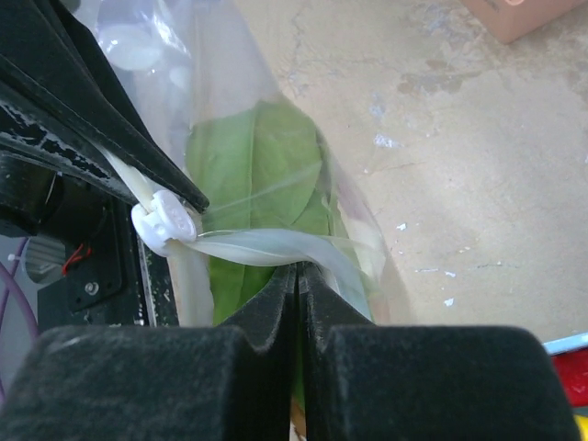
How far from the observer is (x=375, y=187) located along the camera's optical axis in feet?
1.076

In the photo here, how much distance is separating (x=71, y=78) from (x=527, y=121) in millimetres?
337

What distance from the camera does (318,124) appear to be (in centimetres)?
37.2

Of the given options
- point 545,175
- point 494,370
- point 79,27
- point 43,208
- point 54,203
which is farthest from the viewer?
point 54,203

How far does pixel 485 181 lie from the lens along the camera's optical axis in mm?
299

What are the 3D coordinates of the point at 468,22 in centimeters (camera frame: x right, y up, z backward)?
(16.9, 20.4, -35.8)

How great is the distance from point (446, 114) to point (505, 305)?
6.92 inches

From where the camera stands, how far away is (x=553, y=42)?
0.322 m

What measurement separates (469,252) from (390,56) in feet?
0.722

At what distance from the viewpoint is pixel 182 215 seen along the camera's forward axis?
9.8cm

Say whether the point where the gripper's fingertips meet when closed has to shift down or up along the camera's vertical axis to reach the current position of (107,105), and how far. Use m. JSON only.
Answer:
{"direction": "up", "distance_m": 0.045}

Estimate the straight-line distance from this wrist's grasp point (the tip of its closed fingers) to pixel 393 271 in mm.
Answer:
167

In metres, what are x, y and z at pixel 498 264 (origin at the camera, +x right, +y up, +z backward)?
(0.152, -0.030, -0.274)

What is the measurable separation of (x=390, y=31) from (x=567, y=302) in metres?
0.308

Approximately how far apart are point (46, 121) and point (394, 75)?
0.346 meters

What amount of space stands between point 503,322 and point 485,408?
10.67 inches

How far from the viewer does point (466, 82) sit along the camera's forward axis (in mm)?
336

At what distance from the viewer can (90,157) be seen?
8.8cm

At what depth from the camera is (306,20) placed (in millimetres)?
431

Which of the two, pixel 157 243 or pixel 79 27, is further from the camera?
pixel 79 27

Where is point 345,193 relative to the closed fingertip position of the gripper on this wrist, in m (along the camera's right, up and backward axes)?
(0.043, 0.045, -0.179)

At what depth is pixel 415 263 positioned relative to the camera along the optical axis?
0.294m

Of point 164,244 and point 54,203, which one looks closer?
point 164,244

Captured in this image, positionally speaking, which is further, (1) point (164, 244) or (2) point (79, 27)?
(2) point (79, 27)

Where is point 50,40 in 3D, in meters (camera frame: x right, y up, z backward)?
(-0.054, 0.040, -0.078)

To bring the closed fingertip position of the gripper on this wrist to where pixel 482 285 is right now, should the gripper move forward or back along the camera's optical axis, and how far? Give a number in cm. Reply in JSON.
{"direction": "forward", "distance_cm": 12.3}

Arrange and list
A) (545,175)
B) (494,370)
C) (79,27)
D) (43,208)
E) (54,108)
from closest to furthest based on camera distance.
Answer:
(494,370)
(54,108)
(79,27)
(545,175)
(43,208)
